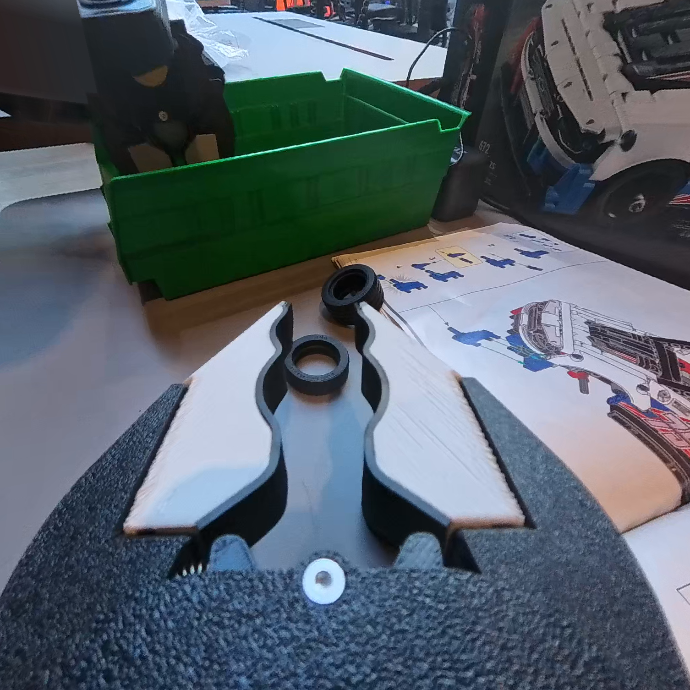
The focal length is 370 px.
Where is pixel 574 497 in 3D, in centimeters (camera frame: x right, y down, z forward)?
(4.1, 2.8, 7.0)

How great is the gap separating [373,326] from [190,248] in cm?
20.4

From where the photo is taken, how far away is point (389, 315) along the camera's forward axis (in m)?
0.264

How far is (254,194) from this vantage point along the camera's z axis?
10.29 inches

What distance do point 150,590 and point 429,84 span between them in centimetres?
46.9

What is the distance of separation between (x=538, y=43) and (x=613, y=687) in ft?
1.395

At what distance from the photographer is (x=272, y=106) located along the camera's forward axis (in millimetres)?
410

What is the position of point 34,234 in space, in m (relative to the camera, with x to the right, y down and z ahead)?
(-0.319, -0.113, 0.360)

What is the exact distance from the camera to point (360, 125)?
433 mm

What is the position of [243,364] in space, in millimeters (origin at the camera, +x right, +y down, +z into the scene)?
(-28, 6, 100)

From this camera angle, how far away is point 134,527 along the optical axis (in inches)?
2.38

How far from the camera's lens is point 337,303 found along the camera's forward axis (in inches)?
10.22

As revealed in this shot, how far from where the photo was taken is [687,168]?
25.8 cm

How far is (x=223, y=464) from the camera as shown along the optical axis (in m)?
0.072

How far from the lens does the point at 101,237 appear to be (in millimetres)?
358
